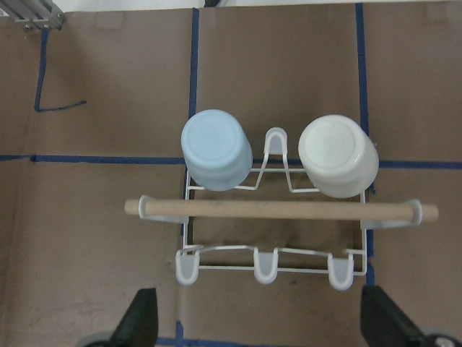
Need the left-right offset of the rack at pixel x=274, y=269 wrt the fingertips.
Right by 2.3cm
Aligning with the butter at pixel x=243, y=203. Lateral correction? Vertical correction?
I can't spot any butter.
Any white cup in view?
Yes
